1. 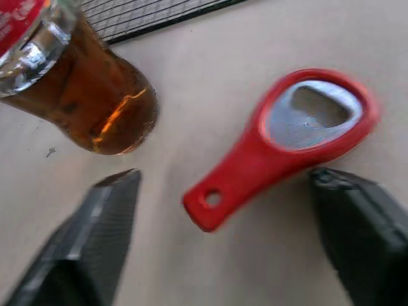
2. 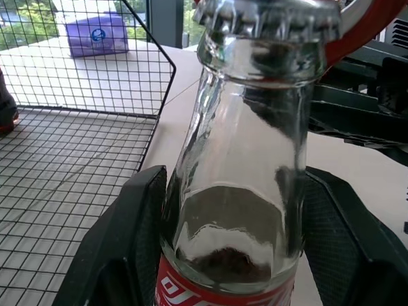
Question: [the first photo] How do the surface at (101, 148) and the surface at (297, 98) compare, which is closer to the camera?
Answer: surface at (297, 98)

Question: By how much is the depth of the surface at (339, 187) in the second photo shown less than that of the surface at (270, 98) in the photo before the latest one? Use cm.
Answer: 3.5

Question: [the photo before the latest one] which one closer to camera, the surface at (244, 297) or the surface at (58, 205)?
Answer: surface at (244, 297)

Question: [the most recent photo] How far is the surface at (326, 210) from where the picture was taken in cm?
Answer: 7.2

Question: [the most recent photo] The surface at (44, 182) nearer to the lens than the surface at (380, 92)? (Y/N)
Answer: N.

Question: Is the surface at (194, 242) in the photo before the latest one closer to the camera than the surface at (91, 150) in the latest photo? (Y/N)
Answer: Y.

